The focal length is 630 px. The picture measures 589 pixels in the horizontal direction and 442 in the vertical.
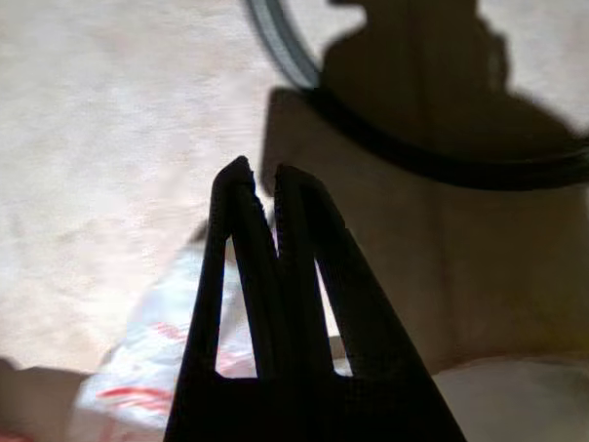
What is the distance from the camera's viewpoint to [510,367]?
1.056 ft

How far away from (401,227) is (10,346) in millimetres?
239

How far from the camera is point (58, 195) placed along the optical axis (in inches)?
13.26

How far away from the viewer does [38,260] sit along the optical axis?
1.138 feet

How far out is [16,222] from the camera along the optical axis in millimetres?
343

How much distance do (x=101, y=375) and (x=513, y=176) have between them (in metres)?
0.227

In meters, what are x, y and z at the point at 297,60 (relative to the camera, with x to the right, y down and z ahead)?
(0.001, -0.079, 0.309)

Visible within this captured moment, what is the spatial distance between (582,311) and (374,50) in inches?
6.63

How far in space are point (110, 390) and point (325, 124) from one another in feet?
0.573

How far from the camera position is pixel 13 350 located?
36.2 cm

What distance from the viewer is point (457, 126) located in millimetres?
315

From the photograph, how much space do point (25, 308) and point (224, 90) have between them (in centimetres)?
17.5

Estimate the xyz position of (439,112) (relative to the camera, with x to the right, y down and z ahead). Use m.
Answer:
(0.069, -0.053, 0.314)

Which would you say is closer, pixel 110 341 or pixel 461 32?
pixel 461 32

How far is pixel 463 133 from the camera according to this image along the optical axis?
1.035 feet

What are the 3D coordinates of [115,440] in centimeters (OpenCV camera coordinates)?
(-9.3, 11.4, 31.7)

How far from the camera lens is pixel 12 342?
0.361 metres

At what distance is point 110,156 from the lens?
32.9 cm

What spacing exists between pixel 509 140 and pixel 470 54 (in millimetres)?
46
